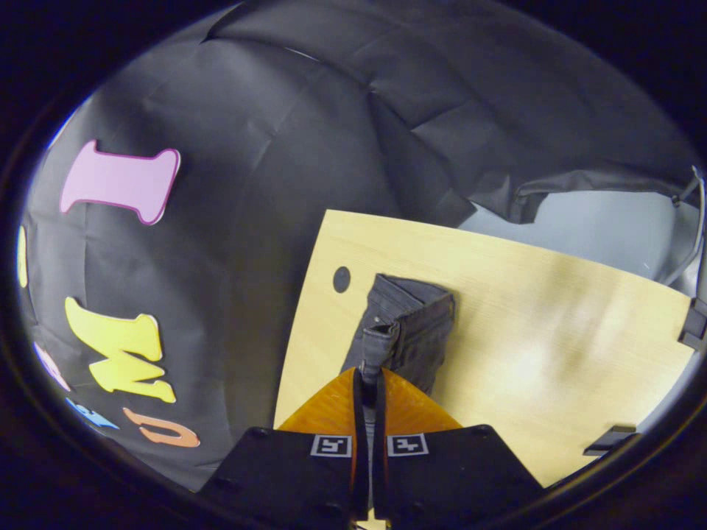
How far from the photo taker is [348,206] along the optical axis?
600 mm

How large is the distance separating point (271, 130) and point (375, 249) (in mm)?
380

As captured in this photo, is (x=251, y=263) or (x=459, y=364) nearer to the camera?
(x=459, y=364)

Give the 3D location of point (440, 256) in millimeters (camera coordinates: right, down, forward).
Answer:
(121, -14, 314)

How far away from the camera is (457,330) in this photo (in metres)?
0.273

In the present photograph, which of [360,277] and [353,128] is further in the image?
[353,128]

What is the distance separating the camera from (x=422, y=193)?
80.4 cm

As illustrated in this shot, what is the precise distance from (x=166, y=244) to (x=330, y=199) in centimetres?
40.2

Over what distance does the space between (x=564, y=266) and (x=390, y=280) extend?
0.836ft

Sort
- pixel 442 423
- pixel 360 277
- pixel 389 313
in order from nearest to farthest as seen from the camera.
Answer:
pixel 442 423 < pixel 389 313 < pixel 360 277

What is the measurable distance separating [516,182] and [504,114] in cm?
40.3

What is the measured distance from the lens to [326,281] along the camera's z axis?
0.527m

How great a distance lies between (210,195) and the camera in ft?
1.319

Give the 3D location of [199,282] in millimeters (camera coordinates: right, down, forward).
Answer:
(-332, 39, 432)

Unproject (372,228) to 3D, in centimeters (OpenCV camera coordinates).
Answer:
(3.5, -7.8, 43.9)

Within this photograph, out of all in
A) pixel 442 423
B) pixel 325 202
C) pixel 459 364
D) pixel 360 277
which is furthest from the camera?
pixel 325 202

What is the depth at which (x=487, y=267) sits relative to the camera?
0.255 m

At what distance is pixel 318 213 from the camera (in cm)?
56.9

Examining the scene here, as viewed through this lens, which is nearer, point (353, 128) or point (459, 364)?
point (459, 364)

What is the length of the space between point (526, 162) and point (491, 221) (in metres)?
0.368

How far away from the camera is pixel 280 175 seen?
480 millimetres

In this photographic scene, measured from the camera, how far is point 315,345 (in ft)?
1.720

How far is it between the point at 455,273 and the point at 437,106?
0.581m
